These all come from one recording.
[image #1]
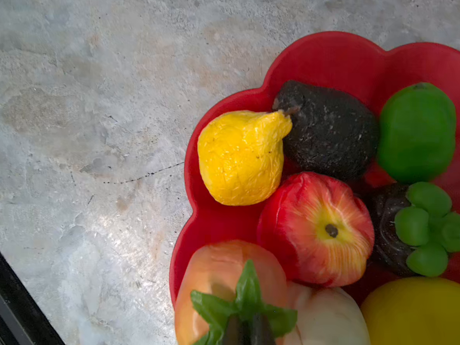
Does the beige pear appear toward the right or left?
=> Right.
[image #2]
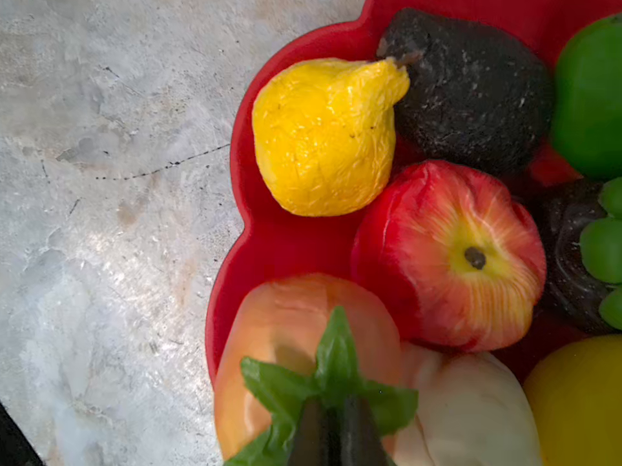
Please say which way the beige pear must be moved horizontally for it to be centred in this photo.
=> Left.
